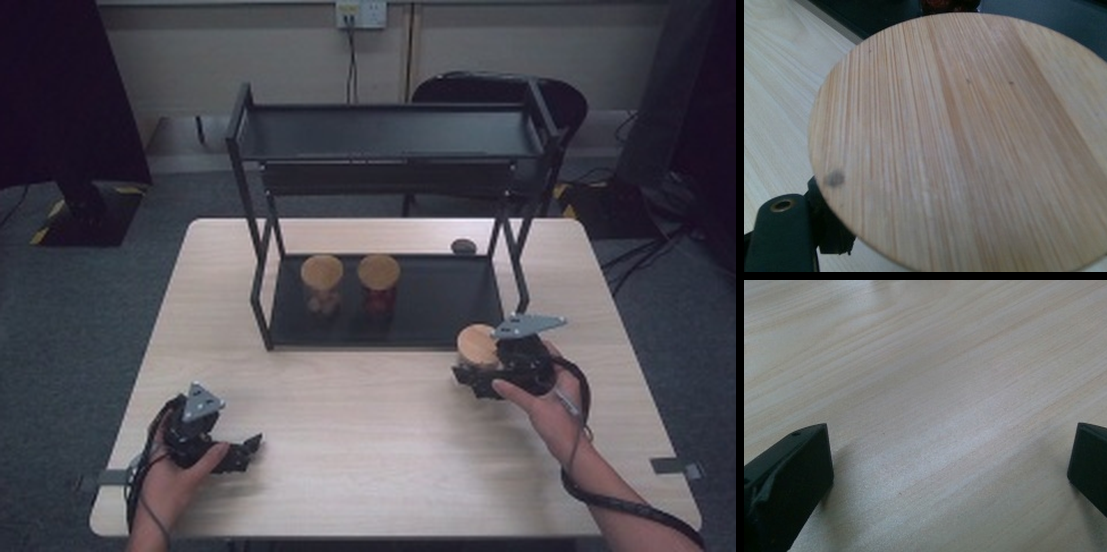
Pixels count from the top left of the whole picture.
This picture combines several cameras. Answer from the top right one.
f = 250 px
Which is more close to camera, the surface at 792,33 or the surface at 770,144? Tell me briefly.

That would be the surface at 770,144.

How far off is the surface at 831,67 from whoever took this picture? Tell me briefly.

Estimated at 22.8 centimetres.

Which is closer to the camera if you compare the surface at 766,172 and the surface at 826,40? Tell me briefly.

The surface at 766,172, it seems.

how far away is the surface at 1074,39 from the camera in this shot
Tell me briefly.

About 21.3 centimetres from the camera.

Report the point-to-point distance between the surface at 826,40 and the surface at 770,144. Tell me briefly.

It's about 12.3 centimetres.

